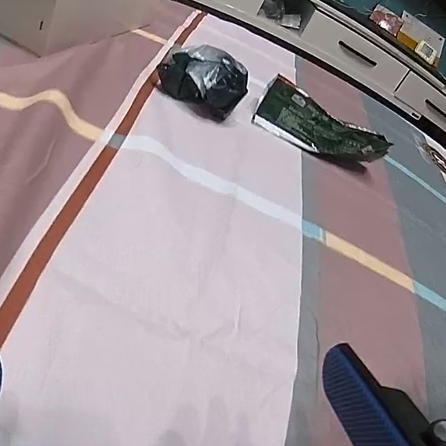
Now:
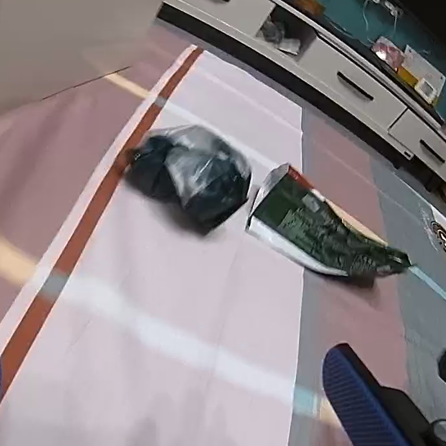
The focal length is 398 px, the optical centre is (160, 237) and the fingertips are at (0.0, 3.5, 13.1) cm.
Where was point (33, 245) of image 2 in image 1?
[97, 121]
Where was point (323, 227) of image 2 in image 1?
[312, 119]
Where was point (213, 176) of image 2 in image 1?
[221, 75]
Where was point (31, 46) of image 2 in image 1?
[82, 1]
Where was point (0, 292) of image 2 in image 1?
[80, 143]
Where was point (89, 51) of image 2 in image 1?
[120, 9]
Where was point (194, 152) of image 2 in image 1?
[206, 61]
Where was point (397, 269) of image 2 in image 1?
[379, 149]
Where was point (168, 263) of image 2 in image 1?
[195, 134]
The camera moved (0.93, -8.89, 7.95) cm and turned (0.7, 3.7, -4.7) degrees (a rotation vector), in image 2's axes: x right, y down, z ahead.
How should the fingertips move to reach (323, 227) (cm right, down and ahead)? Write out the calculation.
In image 1: (312, 119)
Lens distortion: too large to triangulate
Depth ≈ 27.3 cm
Right of the camera ≈ 11.9 cm
Down from the camera ≈ -0.8 cm
Offset = (right, down, depth) − fingertips = (11.9, -0.8, 27.3) − (0.0, 3.5, 13.1) = (11.9, -4.3, 14.2) cm
Between the fingers? no
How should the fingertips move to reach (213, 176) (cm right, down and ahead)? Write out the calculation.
In image 1: (221, 75)
Lens distortion: too large to triangulate
Depth ≈ 22.8 cm
Right of the camera = (x − centre x) × depth / focal length = (213 − 160) × 22.8 / 398 = 3.0 cm
Down from the camera = (y − centre y) × depth / focal length = (176 − 237) × 22.8 / 398 = -3.5 cm
Offset = (right, down, depth) − fingertips = (3.0, -3.5, 22.8) − (0.0, 3.5, 13.1) = (3.0, -7.0, 9.7) cm
Between the fingers? no
